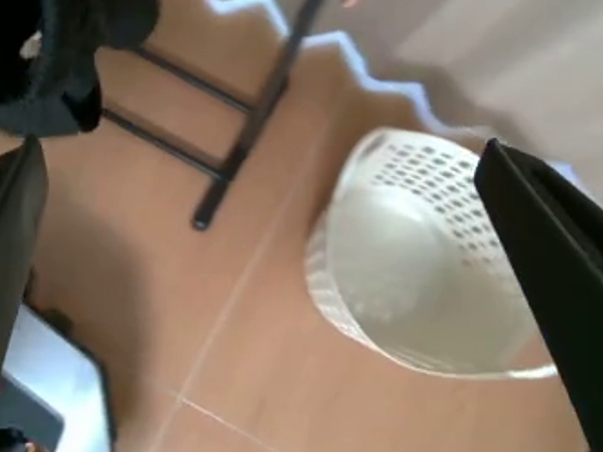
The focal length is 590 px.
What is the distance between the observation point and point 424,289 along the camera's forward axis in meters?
1.334

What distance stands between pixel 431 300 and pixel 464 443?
12.34 inches

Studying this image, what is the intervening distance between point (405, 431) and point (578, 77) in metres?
0.771

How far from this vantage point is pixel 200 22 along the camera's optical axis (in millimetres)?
1293

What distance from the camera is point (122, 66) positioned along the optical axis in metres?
1.229

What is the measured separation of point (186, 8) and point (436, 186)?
66.8 cm

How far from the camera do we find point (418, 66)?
1249 mm

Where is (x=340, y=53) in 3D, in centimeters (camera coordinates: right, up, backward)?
(8.7, 40.5, -139.0)

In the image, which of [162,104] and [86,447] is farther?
[162,104]

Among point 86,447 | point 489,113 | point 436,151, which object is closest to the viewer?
point 86,447

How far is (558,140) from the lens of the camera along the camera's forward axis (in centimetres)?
129.2

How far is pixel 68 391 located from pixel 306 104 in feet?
2.599

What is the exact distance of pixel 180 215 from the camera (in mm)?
1243

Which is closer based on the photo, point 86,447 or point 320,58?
point 86,447

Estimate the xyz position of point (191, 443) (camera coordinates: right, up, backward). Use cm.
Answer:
(-22.3, -43.4, -119.0)

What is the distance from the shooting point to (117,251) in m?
1.199

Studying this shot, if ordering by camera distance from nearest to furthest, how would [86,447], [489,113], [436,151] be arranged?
[86,447], [436,151], [489,113]

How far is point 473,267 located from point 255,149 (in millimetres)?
515

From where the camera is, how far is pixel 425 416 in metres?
1.330

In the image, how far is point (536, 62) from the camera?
1.074 m

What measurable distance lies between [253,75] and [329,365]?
0.653m

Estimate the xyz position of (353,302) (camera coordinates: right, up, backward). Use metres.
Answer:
(0.104, -0.160, -1.302)
